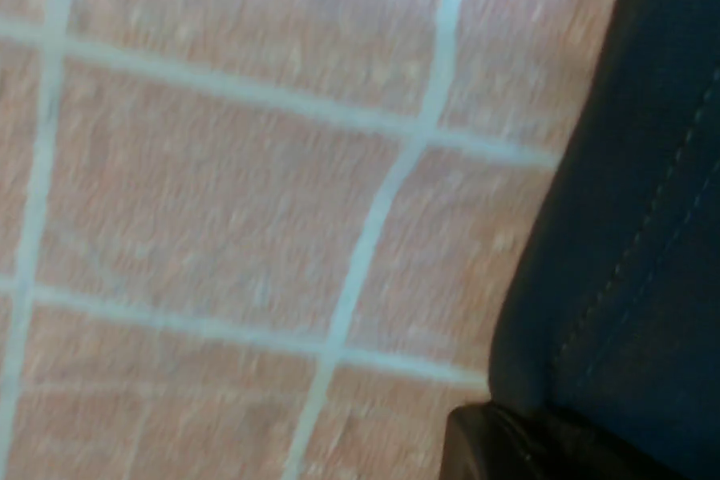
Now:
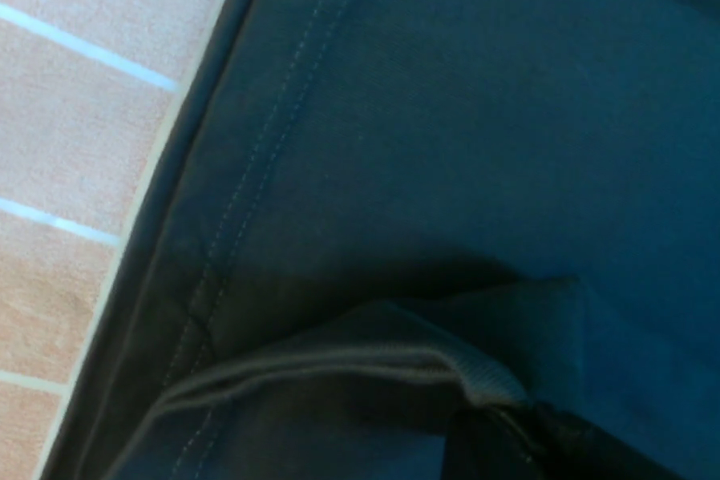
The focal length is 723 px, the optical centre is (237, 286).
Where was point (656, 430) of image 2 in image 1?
out of view
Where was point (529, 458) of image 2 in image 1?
on the gripper
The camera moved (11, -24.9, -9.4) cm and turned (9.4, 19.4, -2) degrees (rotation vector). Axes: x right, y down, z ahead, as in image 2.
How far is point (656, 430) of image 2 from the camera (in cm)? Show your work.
In image 1: out of view, so can't triangulate
Depth: about 23.4 cm
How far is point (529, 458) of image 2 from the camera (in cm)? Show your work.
In image 1: it moves with the camera, so can't triangulate
Depth: about 9.9 cm
